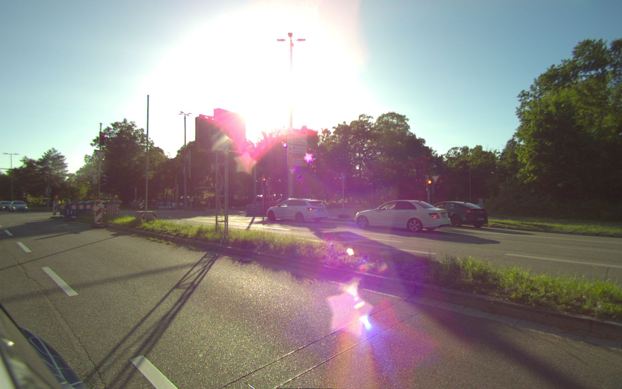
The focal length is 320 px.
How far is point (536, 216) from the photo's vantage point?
23228 millimetres

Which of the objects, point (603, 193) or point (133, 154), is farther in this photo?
point (133, 154)

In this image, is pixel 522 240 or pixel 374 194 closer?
pixel 522 240

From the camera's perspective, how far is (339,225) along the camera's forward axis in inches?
700

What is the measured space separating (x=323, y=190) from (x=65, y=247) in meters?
63.6

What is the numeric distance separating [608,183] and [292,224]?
21.1m

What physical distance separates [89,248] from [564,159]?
96.0 feet

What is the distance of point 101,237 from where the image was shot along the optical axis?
478 inches

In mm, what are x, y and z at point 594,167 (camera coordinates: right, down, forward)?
(19585, -1746, 21977)

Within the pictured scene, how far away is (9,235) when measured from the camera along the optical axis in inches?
524

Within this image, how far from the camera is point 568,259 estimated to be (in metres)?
7.58

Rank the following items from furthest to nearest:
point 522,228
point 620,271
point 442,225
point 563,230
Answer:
point 522,228, point 563,230, point 442,225, point 620,271

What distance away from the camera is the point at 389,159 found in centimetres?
7954

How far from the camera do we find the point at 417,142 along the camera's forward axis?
77512mm

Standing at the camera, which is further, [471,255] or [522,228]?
[522,228]

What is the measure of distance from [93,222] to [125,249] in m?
10.4

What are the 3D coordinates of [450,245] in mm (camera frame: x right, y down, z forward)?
(4421, 1541, 9917)

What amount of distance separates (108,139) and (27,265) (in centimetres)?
6649

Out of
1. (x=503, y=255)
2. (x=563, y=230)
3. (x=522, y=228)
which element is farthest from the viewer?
(x=522, y=228)

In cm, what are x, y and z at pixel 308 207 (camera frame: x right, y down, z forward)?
(15, 81, 1923)

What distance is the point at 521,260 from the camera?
7.32 meters

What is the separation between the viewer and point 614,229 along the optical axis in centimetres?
1502

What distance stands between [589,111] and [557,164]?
951 centimetres
